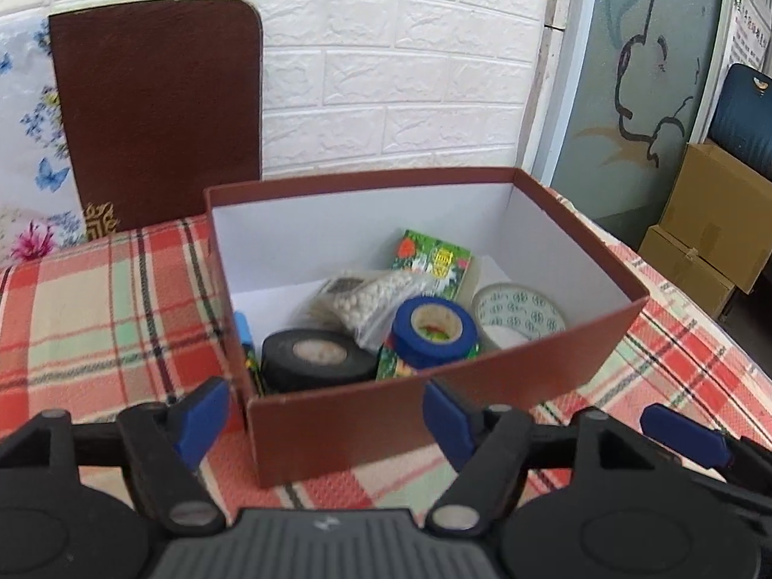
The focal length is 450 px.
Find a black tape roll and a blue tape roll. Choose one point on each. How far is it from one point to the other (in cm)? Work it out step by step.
Black tape roll: pixel (317, 361), depth ≈ 27.8 cm
Blue tape roll: pixel (436, 331), depth ≈ 28.6 cm
Offset across the image ≈ 8.0 cm
Depth offset = 28.6 - 27.8 = 0.8 cm
Straight-line distance = √(offset across the image² + depth offset²) = √(8.0² + 0.8²) = 8.0 cm
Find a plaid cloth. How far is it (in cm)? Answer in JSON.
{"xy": [10, 328], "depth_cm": 31.4}
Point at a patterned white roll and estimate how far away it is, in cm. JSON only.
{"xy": [519, 310], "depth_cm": 34.6}
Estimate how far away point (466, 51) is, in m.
0.535
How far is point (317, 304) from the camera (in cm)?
32.0
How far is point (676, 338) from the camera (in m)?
0.353
